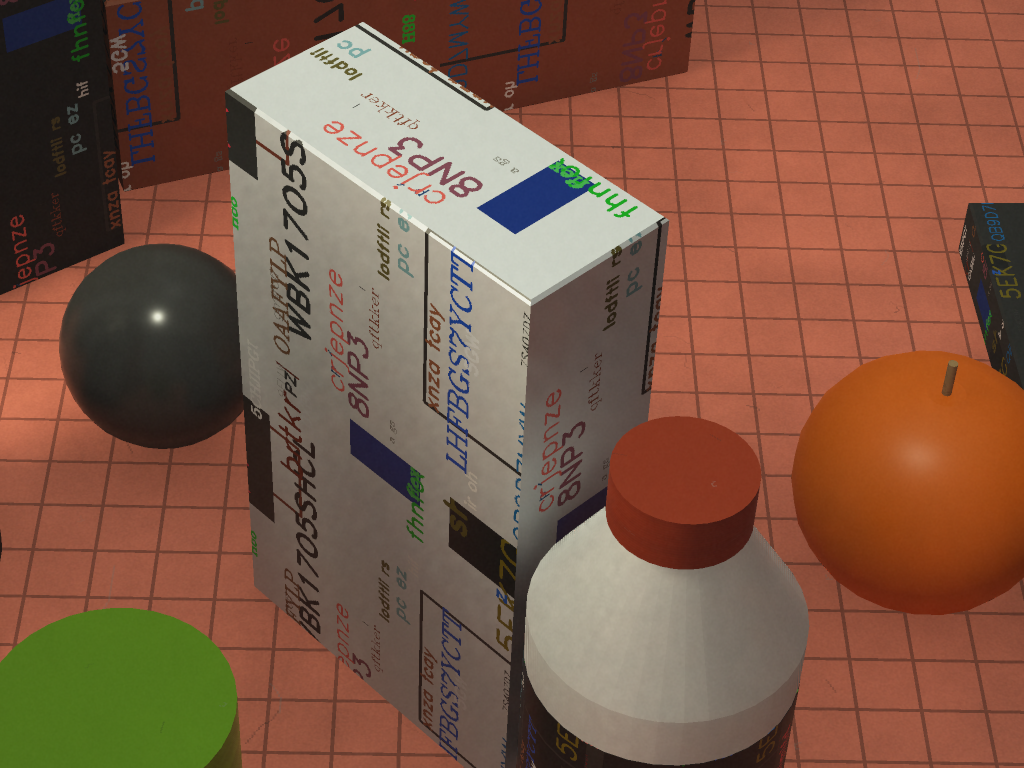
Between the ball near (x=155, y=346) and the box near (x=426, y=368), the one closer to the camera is the box.
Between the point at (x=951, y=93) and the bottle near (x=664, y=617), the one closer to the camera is the bottle near (x=664, y=617).
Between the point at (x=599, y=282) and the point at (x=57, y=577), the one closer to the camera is the point at (x=599, y=282).
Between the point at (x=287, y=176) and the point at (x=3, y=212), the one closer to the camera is the point at (x=287, y=176).
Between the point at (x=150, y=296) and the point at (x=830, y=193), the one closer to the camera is the point at (x=150, y=296).
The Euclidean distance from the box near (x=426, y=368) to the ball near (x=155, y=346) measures 5 inches.
